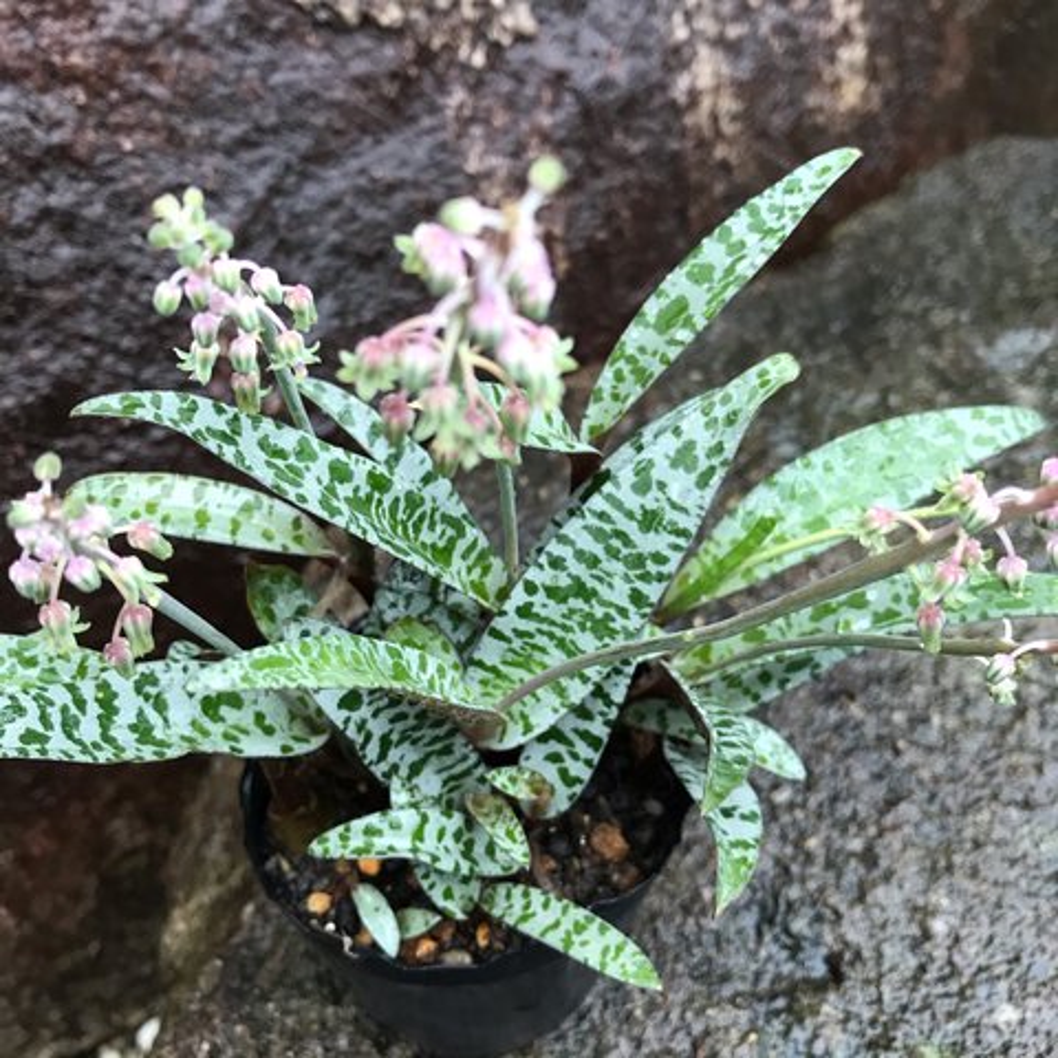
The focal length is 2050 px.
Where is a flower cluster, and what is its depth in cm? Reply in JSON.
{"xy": [472, 331], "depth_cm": 26.9}
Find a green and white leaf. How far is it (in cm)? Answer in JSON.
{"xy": [331, 486], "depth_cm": 36.4}
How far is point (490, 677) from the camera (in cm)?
38.4
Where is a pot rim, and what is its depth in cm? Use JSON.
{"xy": [389, 964], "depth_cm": 40.1}
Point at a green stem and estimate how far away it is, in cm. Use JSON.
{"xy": [750, 616], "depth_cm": 34.0}
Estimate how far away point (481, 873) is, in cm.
39.2
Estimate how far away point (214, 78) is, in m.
0.427
